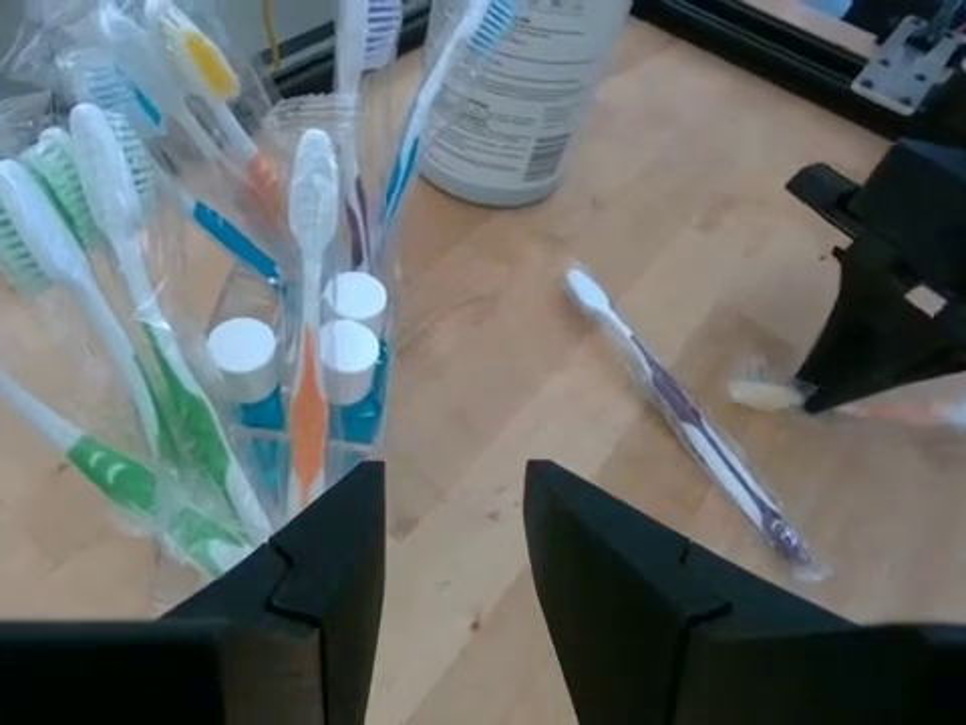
fingertip-to-loose wrapped toothbrush at pixel (689, 436) distance: 25.3 cm
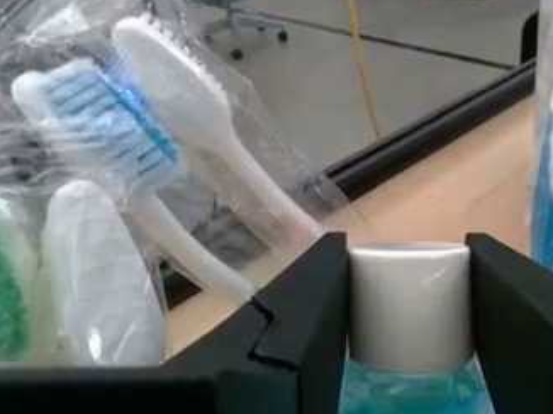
fingertip-to-small teal tube distance: 2.9 cm
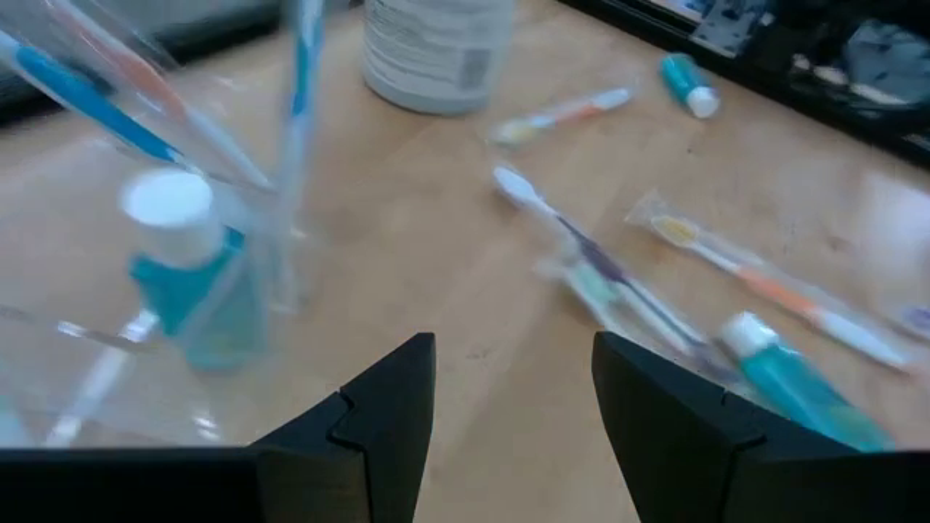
fingertip-to-teal tube at pixel (186, 284) distance: 11.1 cm
